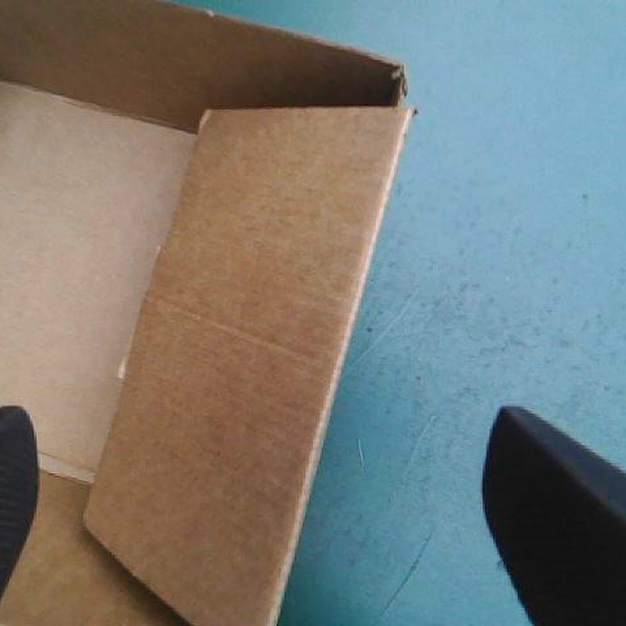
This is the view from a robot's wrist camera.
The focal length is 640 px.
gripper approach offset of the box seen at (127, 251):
0.185 m.
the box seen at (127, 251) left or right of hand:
Left.
